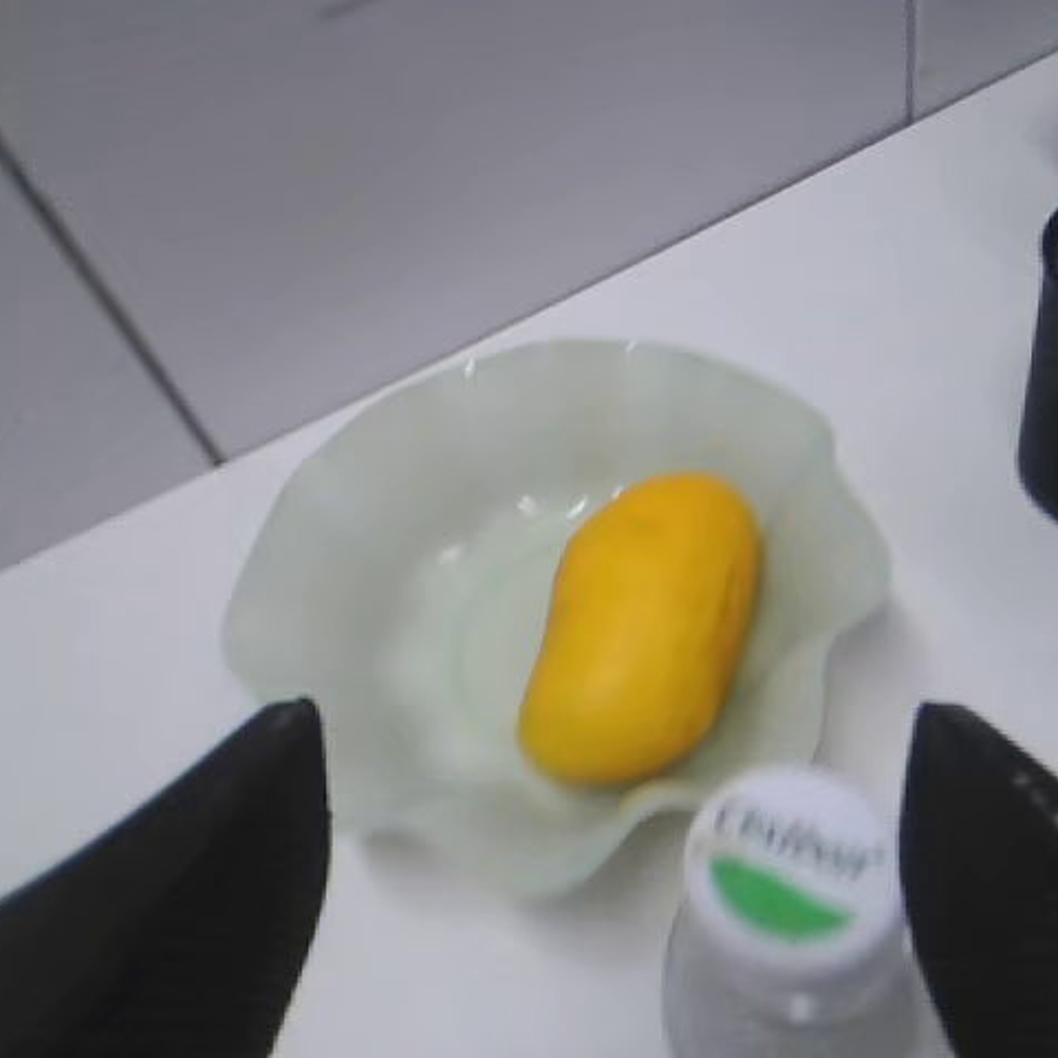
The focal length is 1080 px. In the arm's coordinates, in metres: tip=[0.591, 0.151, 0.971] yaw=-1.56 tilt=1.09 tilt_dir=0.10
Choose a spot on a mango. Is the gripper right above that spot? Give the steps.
Mango: at (640, 627)
Going straight down, the gripper lands at: (680, 1018)
Offset right in the image ≈ -0.013 m
Offset up in the image ≈ 0.127 m
Image right, in the arm's axes = (cos(yaw), sin(yaw)) = (cos(-1.56), sin(-1.56)) = (0.011, -1.000)
Image up, in the arm's axes = (-sin(yaw), cos(yaw)) = (1.000, 0.011)
Move = offset right × image right + offset up × image up = -0.013 × (0.011, -1.000) + 0.127 × (1.000, 0.011) = (0.127, 0.014) m
Target = tip + move = (0.591, 0.151) + (0.127, 0.014) = (0.718, 0.165) m
Length of the move = √(0.127² + 0.014²) = 0.128 m
Lined up (within 0.02 m)? 0.128 ≥ 0.02, so no
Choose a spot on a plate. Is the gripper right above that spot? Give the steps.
Plate: at (320, 571)
Going straight down, the gripper lands at: (680, 1018)
Offset right in the image ≈ -0.126 m
Offset up in the image ≈ 0.174 m
Image right, in the arm's axes = (cos(yaw), sin(yaw)) = (cos(-1.56), sin(-1.56)) = (0.011, -1.000)
Image up, in the arm's axes = (-sin(yaw), cos(yaw)) = (1.000, 0.011)
Move = offset right × image right + offset up × image up = -0.126 × (0.011, -1.000) + 0.174 × (1.000, 0.011) = (0.173, 0.128) m
Target = tip + move = (0.591, 0.151) + (0.173, 0.128) = (0.764, 0.279) m
Length of the move = √(0.173² + 0.128²) = 0.215 m
Lined up (within 0.02 m)? 0.215 ≥ 0.02, so no
